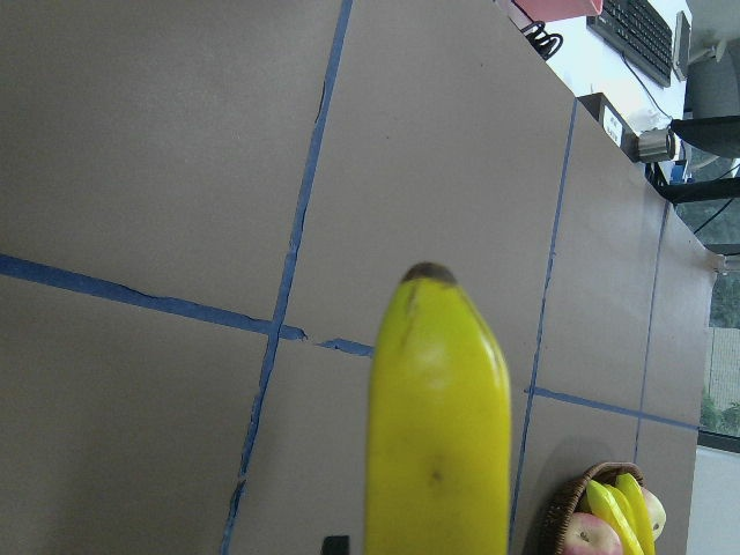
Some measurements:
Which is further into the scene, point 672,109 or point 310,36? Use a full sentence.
For point 672,109 versus point 310,36, the deeper object is point 672,109.
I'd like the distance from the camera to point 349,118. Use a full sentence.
Measured from the camera, point 349,118 is 17.3 inches away.
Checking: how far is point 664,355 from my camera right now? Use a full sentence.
Relative to the camera, point 664,355 sits at a depth of 40.4 inches.
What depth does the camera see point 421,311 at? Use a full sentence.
Point 421,311 lies at roughly 5.9 inches from the camera.
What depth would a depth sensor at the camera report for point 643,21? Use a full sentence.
In camera coordinates, point 643,21 has a depth of 45.4 inches.
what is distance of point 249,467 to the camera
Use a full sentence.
From the lens, point 249,467 is about 15.0 inches away.
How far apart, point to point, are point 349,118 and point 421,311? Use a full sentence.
The actual distance between point 349,118 and point 421,311 is close to 12.8 inches.
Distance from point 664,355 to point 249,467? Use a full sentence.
From point 249,467 to point 664,355 it is 36.0 inches.
